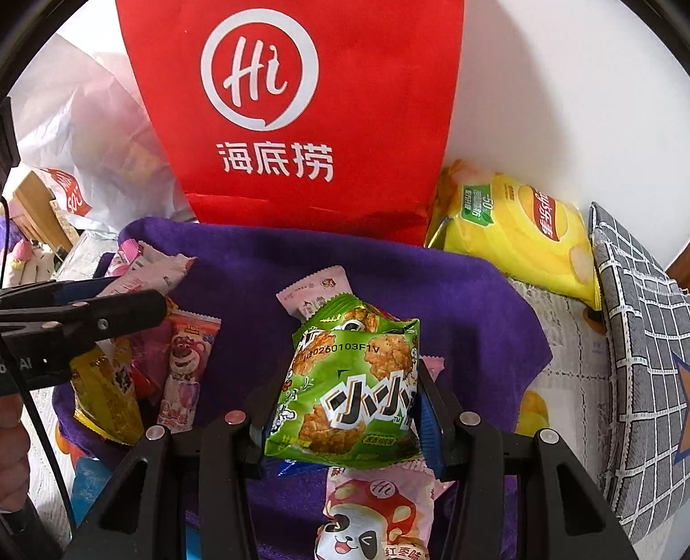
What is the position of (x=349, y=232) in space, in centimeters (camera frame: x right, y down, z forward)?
(0.3, -3.5, 20.4)

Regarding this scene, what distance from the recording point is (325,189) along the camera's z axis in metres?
0.179

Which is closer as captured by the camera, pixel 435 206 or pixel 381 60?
pixel 381 60

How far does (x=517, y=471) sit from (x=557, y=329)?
0.176m

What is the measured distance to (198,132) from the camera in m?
0.165

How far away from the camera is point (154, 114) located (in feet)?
0.499

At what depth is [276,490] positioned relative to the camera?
0.125 metres

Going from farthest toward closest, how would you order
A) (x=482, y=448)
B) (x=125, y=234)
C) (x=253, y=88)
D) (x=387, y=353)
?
1. (x=125, y=234)
2. (x=253, y=88)
3. (x=387, y=353)
4. (x=482, y=448)

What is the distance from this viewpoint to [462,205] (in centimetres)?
19.7

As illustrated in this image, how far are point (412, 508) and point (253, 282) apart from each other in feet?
0.619

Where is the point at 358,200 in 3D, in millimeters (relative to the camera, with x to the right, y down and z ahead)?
(9, -53, 179)

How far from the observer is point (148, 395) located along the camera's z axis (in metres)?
0.147

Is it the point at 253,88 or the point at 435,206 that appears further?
the point at 435,206

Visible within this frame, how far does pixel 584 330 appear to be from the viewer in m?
0.174

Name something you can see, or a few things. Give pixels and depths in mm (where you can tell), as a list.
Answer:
- green snack packet (351, 385): 74 mm
- grey checked cushion (652, 348)
- yellow chips bag (518, 232): 189 mm
- towel (239, 263): 219 mm

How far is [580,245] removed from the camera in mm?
187

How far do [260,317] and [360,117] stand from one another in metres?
0.149
